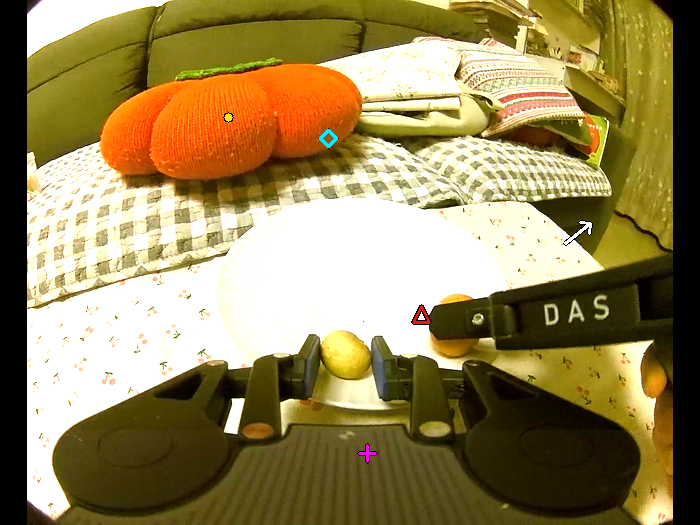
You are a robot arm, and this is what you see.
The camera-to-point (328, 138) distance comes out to 31 cm.
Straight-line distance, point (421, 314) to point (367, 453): 18 cm.
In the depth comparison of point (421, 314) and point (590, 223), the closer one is point (421, 314).
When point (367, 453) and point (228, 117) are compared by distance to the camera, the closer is point (367, 453).
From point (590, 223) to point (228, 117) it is 84 cm.
